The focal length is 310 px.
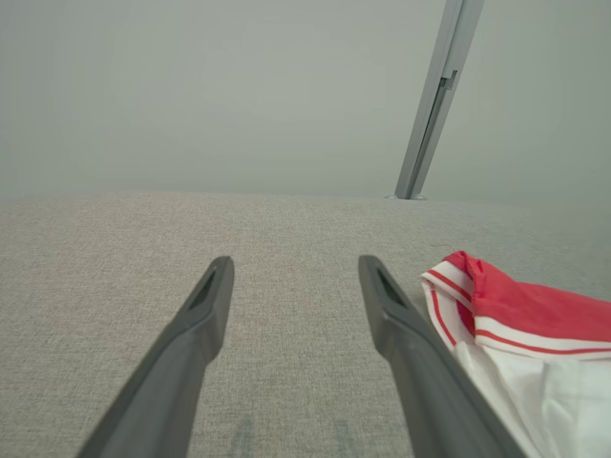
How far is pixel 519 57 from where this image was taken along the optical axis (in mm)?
606

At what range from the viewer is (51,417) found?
0.147 m

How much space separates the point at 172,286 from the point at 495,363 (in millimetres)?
217

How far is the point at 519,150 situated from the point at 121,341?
83.1 cm

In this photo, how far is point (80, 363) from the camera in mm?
173

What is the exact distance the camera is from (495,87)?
2.083ft

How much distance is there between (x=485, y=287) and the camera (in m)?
0.197

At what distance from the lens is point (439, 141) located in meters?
0.691

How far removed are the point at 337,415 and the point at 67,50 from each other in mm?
711

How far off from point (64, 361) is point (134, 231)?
14.7 cm

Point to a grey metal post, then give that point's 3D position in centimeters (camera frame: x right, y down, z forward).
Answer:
(435,100), at (26.4, -26.2, 64.5)

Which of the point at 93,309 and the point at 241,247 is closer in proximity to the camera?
the point at 93,309

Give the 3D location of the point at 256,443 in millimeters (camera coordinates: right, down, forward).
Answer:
(-24, 104, 145)

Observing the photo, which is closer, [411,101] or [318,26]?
[318,26]

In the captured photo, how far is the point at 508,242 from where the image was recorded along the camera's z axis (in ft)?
1.079

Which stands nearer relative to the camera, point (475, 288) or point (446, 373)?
point (446, 373)

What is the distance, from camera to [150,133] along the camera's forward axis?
2.052ft

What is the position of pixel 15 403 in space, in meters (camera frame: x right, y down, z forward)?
(-0.153, 0.092, 0.152)
